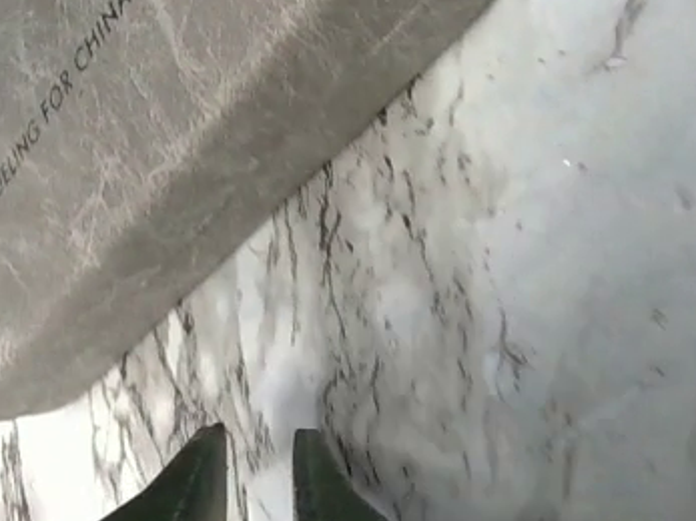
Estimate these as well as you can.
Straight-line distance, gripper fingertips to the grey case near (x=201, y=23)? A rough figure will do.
75 millimeters
